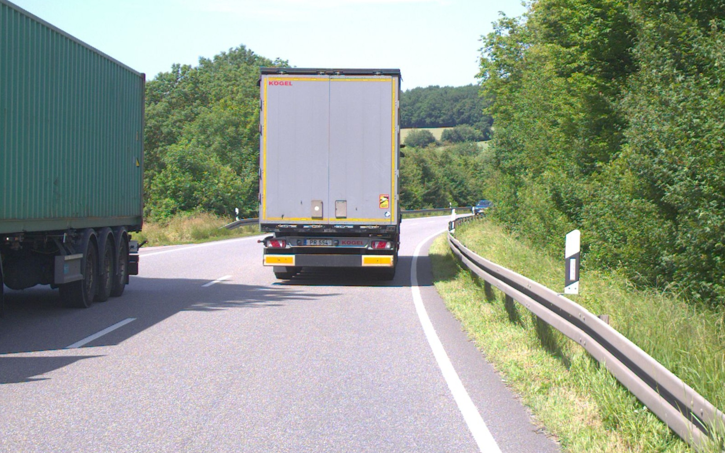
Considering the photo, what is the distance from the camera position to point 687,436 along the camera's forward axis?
8.76 m

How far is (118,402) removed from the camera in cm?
1201

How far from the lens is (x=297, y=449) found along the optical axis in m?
9.84

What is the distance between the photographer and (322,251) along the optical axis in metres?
28.9

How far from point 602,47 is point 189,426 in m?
22.3

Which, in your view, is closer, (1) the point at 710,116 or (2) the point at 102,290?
(1) the point at 710,116

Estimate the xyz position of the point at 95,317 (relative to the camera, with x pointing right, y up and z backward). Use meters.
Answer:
(-3.48, -1.18, -20.50)

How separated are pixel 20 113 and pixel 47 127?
4.16ft

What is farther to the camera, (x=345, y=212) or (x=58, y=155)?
(x=345, y=212)

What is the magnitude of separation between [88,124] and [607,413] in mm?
11981

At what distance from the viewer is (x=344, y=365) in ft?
49.0

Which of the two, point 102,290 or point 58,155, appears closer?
point 58,155

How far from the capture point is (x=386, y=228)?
90.9 feet

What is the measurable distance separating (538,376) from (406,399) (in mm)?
1470

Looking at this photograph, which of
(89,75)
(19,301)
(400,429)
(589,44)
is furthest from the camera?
(589,44)

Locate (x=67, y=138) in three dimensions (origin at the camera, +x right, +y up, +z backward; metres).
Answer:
(-3.70, 1.10, -19.77)

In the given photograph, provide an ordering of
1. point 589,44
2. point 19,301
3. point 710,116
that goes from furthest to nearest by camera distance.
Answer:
point 589,44 > point 19,301 > point 710,116

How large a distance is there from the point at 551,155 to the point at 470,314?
3190 cm

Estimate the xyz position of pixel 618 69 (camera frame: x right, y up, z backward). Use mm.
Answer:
(5952, 3638, -36663)

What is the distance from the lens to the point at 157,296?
81.6 ft

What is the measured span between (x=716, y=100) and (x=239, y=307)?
29.1ft

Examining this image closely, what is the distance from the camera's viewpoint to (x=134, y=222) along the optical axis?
25.2 m

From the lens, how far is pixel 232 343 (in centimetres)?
1702
